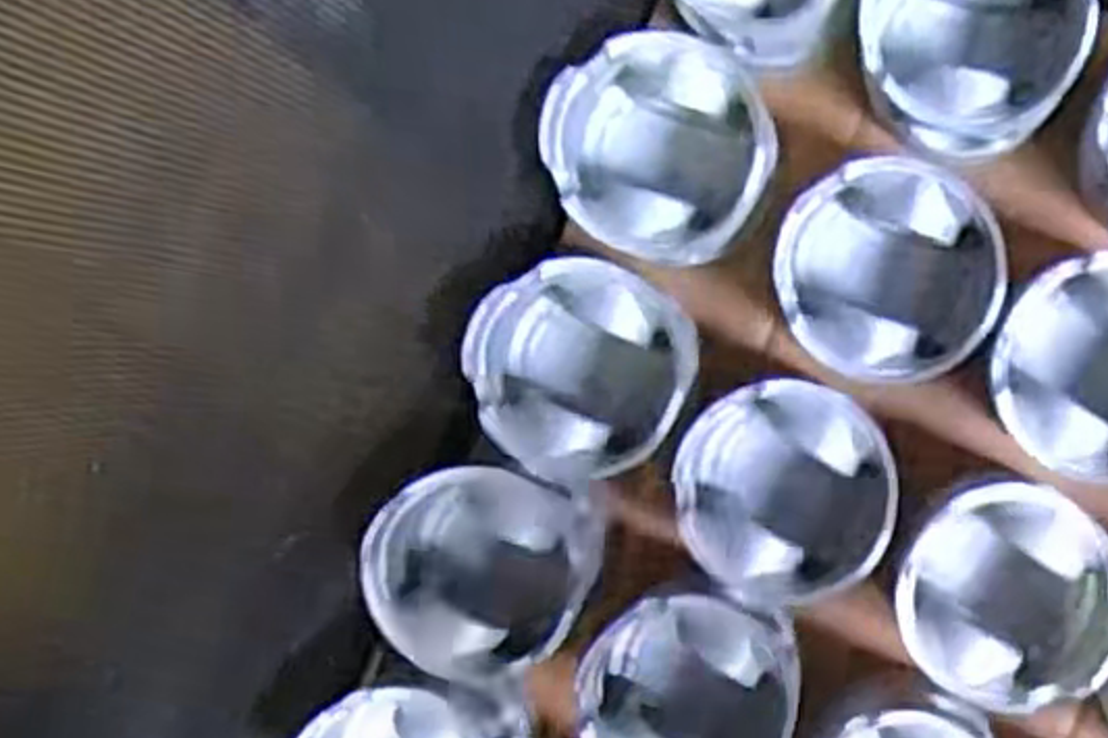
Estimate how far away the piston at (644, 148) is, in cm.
58.8
